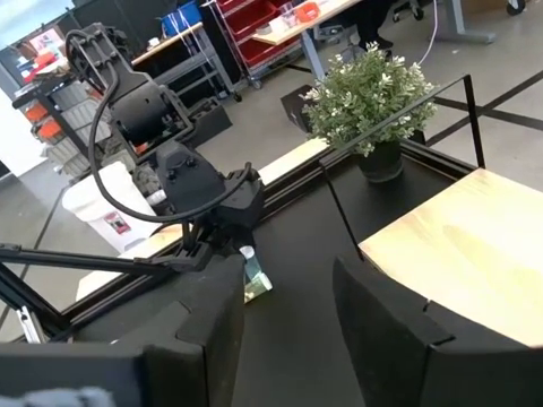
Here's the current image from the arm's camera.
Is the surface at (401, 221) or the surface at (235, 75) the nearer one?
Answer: The surface at (401, 221) is closer.
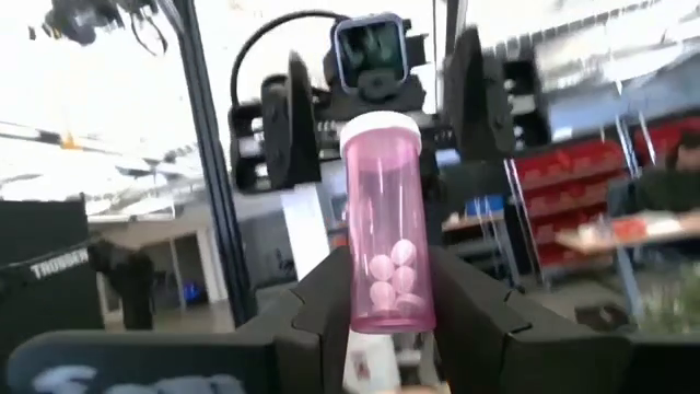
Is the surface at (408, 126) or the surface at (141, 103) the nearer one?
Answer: The surface at (408, 126) is closer.
